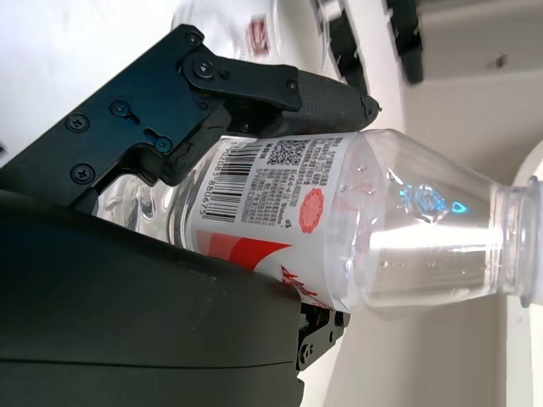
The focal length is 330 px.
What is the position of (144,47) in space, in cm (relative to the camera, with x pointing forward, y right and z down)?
(19.1, -7.7, -9.1)

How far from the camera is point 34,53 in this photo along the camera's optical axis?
14.6 cm

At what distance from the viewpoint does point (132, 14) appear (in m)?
0.185

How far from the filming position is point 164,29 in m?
0.202

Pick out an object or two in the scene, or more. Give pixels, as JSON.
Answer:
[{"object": "red-and-white label", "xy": [271, 203]}]

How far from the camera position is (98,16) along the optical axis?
16.9 cm

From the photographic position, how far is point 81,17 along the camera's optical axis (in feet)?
0.530

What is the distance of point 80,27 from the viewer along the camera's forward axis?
162 mm

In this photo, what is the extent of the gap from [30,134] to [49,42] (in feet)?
0.142

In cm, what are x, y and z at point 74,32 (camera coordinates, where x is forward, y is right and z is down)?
(15.9, -9.9, -8.3)

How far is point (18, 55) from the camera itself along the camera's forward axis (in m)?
0.142

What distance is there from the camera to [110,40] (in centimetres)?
17.5
